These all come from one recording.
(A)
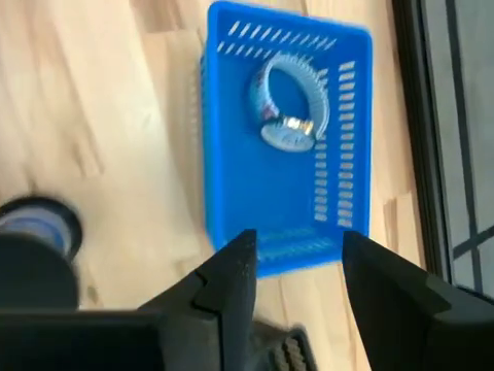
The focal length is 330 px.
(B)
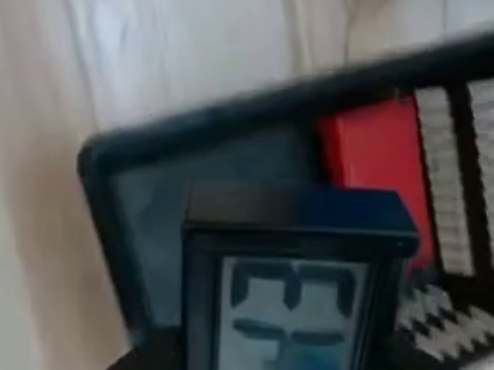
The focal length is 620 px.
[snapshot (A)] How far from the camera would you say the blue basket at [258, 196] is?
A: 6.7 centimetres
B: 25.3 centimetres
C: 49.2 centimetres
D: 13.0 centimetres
B
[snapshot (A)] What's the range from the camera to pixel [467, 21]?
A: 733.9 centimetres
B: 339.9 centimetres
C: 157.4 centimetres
C
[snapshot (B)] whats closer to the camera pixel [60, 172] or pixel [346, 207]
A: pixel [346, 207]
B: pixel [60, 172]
A
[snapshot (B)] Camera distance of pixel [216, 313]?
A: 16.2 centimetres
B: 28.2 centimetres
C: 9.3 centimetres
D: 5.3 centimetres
C
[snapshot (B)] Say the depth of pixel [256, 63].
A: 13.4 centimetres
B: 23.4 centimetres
B
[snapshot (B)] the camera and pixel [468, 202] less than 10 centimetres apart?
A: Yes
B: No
B
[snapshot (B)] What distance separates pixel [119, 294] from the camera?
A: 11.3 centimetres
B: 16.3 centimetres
B
